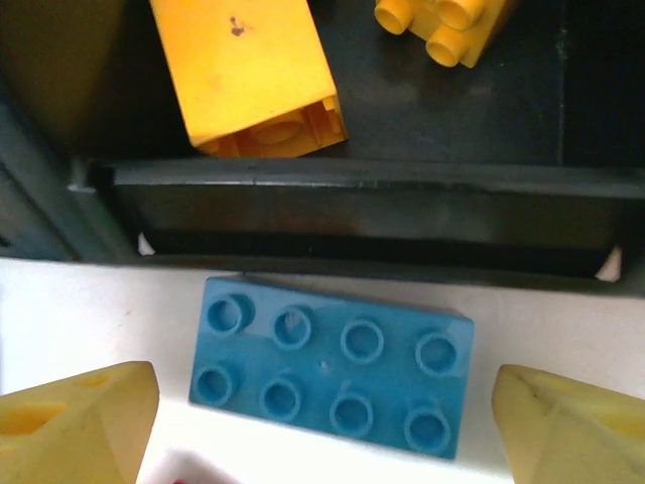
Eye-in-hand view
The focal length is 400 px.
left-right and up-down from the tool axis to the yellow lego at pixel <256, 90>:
1.4 cm left / 6.4 cm up
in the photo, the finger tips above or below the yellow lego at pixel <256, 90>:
below
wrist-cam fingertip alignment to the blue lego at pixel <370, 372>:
1.0 cm right / 0.7 cm up
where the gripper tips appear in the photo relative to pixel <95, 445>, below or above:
above
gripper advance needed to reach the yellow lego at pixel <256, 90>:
1.5 cm
